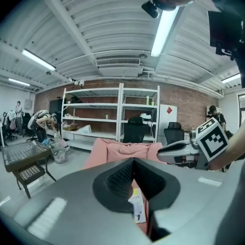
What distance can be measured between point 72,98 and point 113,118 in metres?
1.521

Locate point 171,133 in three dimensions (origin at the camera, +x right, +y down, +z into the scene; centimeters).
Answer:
(110.7, 25.1, 140.3)

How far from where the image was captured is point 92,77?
2463mm

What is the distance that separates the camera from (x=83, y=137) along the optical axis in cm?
268.7

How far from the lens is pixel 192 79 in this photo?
183.9cm

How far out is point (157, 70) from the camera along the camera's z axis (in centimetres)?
182.0

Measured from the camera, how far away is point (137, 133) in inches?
56.15

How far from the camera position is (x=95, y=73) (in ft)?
8.218

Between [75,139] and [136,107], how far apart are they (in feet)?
8.397

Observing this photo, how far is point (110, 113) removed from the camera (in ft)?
8.170

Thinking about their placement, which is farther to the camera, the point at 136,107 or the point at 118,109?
the point at 136,107

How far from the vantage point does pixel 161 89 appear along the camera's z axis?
88.19 inches

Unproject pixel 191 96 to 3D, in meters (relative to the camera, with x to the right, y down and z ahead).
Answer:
(2.731, -1.080, 2.043)

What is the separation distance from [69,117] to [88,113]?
68.1cm

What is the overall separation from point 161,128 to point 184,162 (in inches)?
70.93

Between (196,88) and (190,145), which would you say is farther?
(196,88)

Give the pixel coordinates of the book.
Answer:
(137, 206)

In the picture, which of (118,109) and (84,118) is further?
(84,118)
